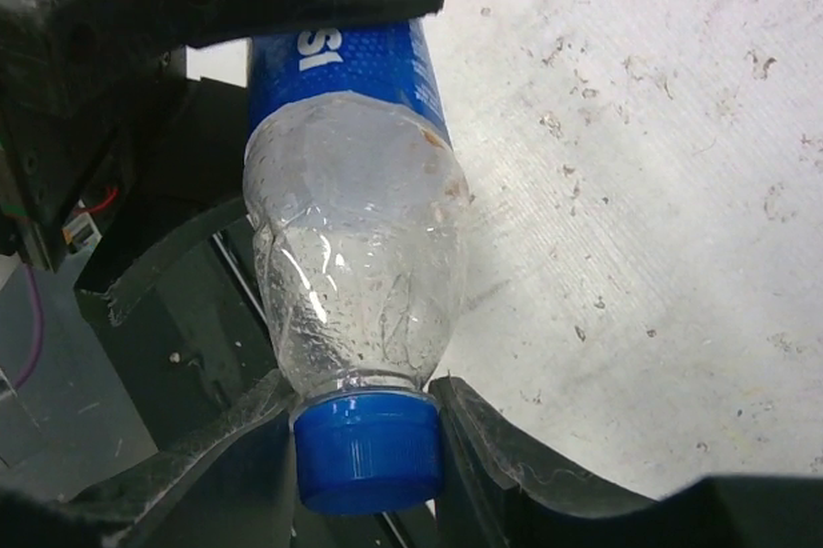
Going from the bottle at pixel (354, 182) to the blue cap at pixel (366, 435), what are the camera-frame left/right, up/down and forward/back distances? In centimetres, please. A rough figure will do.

0 centimeters right, 5 centimeters down, 2 centimeters back

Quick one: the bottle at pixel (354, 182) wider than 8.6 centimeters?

No

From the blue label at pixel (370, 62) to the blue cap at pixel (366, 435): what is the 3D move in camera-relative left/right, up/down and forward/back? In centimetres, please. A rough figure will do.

0 centimeters left, 9 centimeters down, 4 centimeters back

